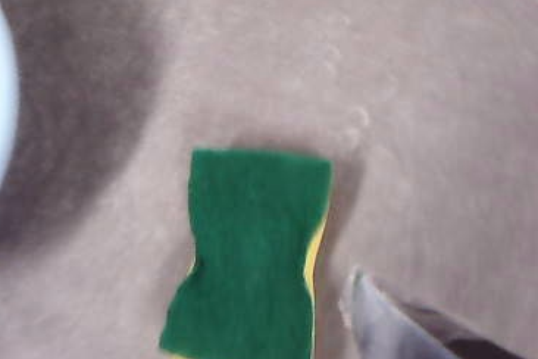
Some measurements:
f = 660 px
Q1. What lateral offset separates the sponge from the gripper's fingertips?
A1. right: 4.1 centimeters

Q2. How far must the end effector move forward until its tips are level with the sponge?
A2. 16.1 centimeters

